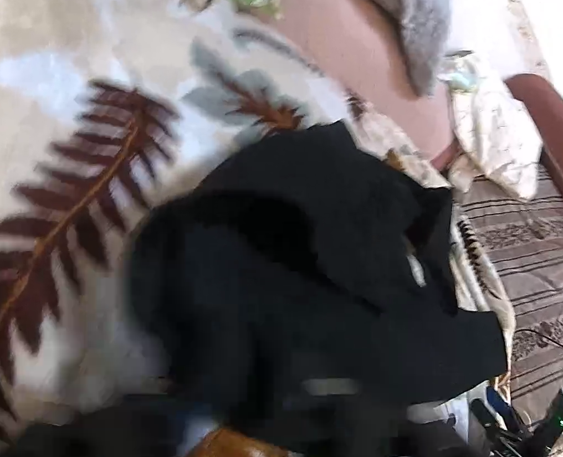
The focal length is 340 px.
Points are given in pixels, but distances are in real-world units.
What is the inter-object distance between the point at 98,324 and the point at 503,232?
2.729ft

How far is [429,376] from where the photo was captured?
24.5 centimetres

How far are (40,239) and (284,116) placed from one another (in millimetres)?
237

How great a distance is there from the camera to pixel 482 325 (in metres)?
0.421

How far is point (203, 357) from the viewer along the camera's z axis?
0.359 feet

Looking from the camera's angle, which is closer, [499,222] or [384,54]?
[384,54]

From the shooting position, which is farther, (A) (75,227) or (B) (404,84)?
(B) (404,84)

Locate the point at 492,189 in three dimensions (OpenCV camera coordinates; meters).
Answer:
(0.545, -0.100, 0.752)

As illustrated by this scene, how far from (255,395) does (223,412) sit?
15mm

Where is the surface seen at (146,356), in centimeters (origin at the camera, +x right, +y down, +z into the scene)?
(-4.7, 4.6, 10.8)

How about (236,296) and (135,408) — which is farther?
(236,296)

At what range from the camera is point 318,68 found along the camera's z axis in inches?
19.22

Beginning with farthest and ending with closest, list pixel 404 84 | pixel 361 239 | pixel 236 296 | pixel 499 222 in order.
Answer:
pixel 499 222, pixel 404 84, pixel 361 239, pixel 236 296

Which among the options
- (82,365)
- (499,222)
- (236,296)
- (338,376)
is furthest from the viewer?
(499,222)

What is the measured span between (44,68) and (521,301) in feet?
2.643

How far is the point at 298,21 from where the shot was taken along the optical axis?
48.5 centimetres

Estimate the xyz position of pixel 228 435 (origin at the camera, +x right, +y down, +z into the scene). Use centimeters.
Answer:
(-1.9, 8.1, 11.4)

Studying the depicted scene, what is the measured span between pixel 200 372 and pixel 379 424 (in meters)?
0.062

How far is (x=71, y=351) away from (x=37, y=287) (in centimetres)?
2.3

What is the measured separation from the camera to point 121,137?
145 millimetres

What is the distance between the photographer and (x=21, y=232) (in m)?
0.088

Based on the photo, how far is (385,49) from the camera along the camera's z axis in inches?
21.79

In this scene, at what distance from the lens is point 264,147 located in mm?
194
